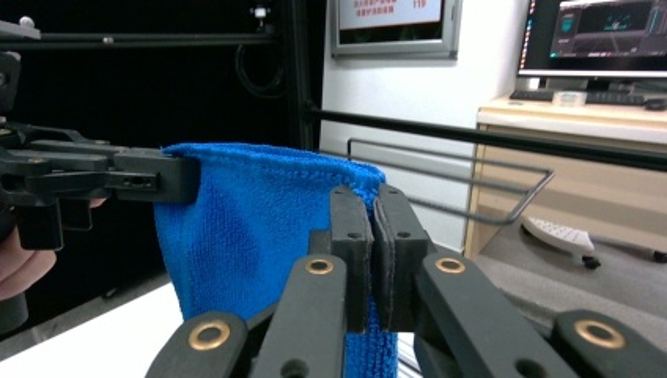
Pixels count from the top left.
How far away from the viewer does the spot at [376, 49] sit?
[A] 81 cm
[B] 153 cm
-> [B] 153 cm
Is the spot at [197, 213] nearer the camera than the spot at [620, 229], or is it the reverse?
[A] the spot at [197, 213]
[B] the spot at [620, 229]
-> [A] the spot at [197, 213]
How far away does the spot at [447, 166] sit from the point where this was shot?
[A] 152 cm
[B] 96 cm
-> [A] 152 cm
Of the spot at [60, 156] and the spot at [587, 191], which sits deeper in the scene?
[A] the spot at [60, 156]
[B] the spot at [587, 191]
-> [B] the spot at [587, 191]
